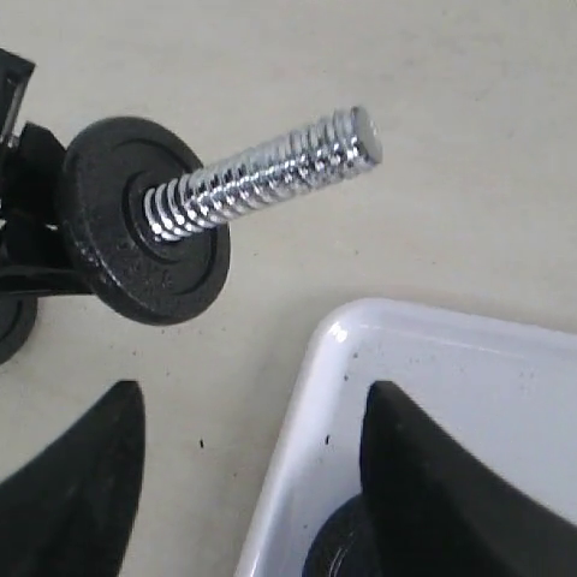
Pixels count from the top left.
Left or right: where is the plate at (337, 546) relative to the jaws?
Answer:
right
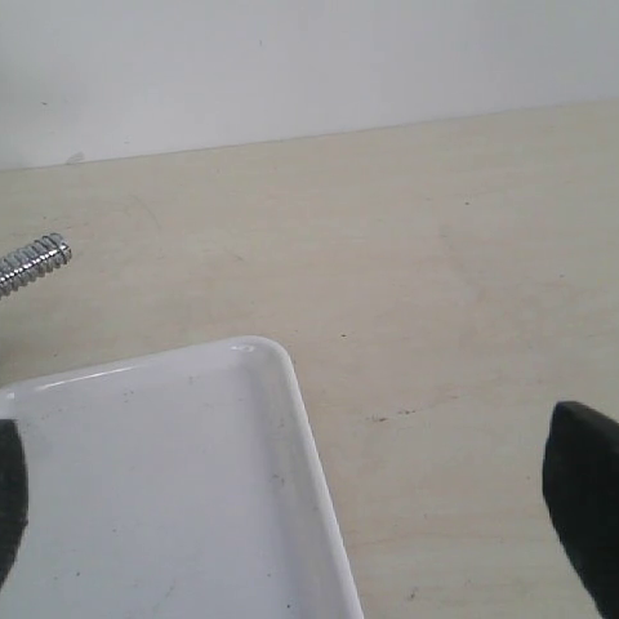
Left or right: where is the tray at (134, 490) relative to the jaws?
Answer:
left
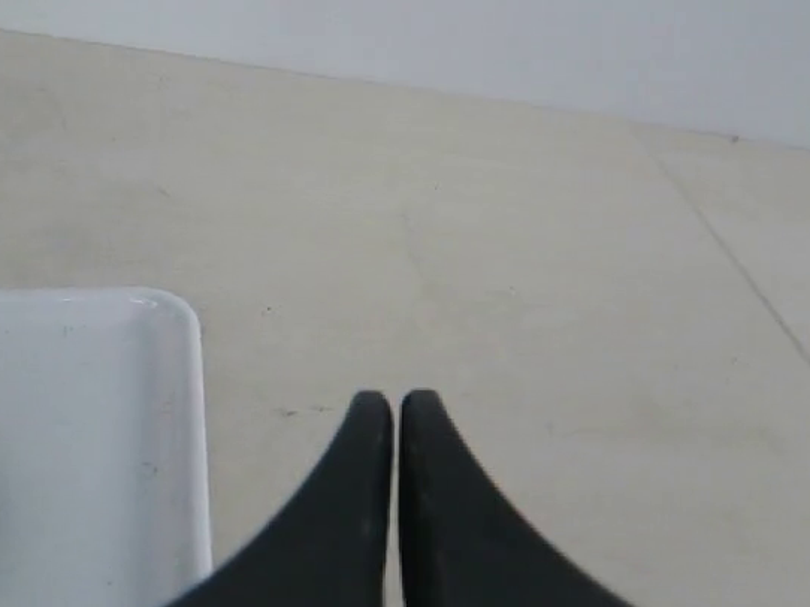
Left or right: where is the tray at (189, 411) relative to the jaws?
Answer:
left
